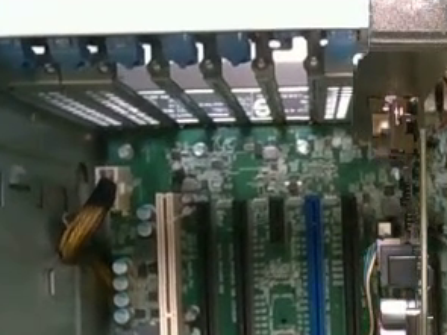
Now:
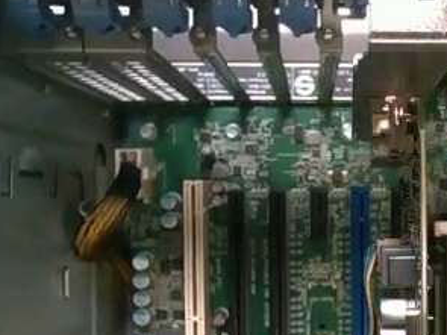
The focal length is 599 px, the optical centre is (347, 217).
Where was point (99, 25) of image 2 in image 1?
[72, 61]
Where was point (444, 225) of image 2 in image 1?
[387, 226]
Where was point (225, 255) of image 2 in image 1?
[195, 259]
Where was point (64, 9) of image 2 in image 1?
[43, 50]
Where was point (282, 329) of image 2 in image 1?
[247, 324]
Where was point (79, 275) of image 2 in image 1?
[64, 277]
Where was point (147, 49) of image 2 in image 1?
[113, 80]
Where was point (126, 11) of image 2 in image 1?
[94, 50]
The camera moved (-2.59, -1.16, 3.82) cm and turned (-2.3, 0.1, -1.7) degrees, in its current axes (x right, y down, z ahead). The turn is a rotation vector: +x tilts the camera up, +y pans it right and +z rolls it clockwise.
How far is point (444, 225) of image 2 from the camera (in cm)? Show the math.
Same point in image 1: (387, 226)
Lens distortion: small
With the camera's turn undone = (387, 226) rotated by (2.3, -0.1, 1.7) degrees = (386, 203)
Shift in x = 386 − 444 = -58 px
Pixels from centre = 386 − 347 = 39 px
Depth = (focal length × move right − pixels from centre × move ahead) / shift = (599 × (-2.59) − 39 × 3.82) / (-58) = (-1551.41 − 148.98) / (-58) = -1700.39 / (-58) = 29.3 cm
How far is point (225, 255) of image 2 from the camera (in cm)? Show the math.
Same point in image 1: (195, 259)
Lens distortion: small
With the camera's turn undone = (195, 259) rotated by (2.3, -0.1, 1.7) degrees = (193, 230)
Shift in x = 193 − 225 = -32 px
Pixels from centre = 193 − 347 = -154 px
Depth = (focal length × move right − pixels from centre × move ahead) / shift = (599 × (-2.59) − (-154) × 3.82) / (-32) = (-1551.41 − (-588.28)) / (-32) = -963.13 / (-32) = 30.1 cm
